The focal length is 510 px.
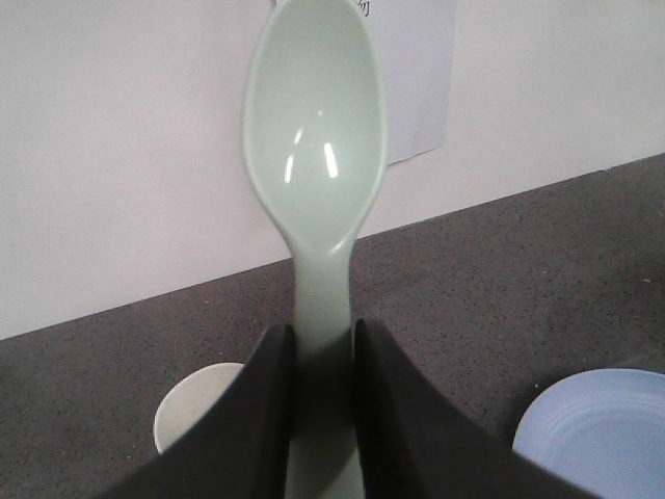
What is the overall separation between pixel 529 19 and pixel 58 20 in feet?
1.520

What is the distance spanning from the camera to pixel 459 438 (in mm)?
72

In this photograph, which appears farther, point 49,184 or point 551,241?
point 551,241

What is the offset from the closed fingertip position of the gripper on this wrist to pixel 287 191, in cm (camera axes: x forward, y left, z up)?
(0.1, 0.9, 3.9)

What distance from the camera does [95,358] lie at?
58.5 cm

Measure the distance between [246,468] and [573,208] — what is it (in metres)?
0.698

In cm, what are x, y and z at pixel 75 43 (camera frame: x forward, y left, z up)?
(44.7, 21.6, 16.1)

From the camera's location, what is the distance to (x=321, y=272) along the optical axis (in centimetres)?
11.4

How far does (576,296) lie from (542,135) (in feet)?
0.713

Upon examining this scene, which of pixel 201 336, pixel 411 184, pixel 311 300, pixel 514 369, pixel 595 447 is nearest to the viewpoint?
pixel 311 300

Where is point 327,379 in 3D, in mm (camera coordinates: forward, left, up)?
(107, -1, -32)

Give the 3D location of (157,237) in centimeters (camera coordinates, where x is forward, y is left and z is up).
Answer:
(59.7, 19.4, -1.1)

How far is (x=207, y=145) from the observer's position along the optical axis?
54.2 cm

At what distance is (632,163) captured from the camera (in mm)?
730

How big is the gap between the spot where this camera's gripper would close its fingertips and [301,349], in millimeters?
14

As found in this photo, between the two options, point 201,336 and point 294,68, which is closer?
point 294,68

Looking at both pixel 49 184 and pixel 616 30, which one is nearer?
pixel 49 184

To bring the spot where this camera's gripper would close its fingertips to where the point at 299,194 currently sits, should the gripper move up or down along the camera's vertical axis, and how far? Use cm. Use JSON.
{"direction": "up", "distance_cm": 3.8}

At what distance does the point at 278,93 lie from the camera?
0.424 ft

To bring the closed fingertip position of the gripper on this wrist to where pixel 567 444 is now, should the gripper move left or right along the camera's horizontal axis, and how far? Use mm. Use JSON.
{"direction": "right", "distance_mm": 206}

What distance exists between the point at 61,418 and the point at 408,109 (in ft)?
1.619

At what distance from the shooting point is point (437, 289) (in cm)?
59.7

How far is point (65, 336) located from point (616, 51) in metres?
0.737

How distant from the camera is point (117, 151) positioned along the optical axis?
52.1 cm

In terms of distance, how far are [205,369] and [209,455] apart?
1.162 ft

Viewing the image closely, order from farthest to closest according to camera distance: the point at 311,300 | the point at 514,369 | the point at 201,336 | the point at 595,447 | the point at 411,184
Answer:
the point at 411,184 > the point at 201,336 > the point at 514,369 > the point at 595,447 > the point at 311,300

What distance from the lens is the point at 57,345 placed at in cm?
60.5
